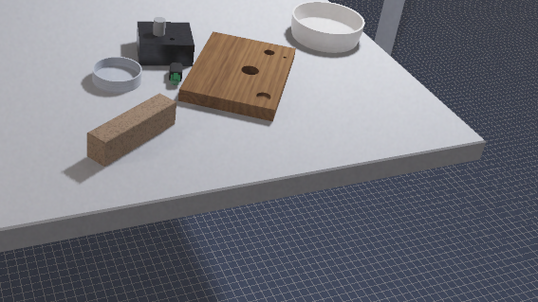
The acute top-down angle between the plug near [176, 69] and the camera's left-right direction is 86 degrees.
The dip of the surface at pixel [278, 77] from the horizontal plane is 0 degrees.
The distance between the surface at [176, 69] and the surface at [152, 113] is 129 millimeters.
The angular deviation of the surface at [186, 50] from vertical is 1 degree.
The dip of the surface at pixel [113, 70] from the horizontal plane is 2 degrees.
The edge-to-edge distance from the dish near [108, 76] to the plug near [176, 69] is 34 millimeters.
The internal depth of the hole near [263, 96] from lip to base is 4 millimeters.
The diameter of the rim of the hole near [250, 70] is 22 millimeters.
